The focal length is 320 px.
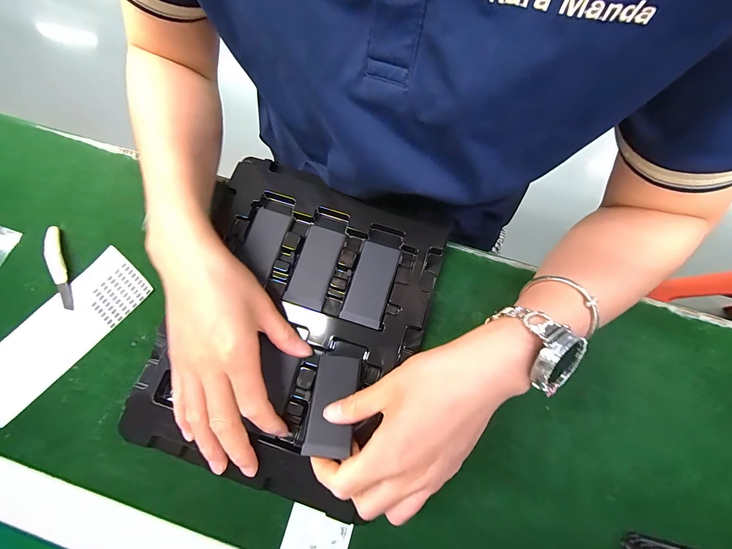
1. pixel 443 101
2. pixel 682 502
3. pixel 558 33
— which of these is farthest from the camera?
pixel 682 502

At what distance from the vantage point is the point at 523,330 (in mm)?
213

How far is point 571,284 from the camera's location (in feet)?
0.78

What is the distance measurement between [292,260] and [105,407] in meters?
0.20

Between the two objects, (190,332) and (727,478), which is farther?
(727,478)

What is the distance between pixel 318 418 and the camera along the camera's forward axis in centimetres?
25.2

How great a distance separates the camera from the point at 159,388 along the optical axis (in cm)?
27.3

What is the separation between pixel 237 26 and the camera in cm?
21.9

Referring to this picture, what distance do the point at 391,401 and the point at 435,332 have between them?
0.302ft

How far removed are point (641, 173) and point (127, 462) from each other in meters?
0.46

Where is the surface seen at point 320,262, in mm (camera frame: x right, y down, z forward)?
(-42, -11, 302)

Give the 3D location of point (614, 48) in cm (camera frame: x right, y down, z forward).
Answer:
(12.4, -11.3, 16.1)

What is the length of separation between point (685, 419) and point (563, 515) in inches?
5.39

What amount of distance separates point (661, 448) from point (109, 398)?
18.64 inches

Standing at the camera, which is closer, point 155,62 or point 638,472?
point 638,472

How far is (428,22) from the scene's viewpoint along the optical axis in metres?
0.17

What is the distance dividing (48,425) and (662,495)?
510 millimetres

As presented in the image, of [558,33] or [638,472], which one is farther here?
[638,472]

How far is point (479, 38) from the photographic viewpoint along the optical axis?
6.55 inches

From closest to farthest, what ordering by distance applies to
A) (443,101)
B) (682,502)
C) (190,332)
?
1. (443,101)
2. (190,332)
3. (682,502)

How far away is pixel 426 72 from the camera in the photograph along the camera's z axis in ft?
0.61

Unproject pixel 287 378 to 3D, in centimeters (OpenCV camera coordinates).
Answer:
(-6.7, 8.9, 27.5)

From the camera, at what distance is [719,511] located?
255 millimetres
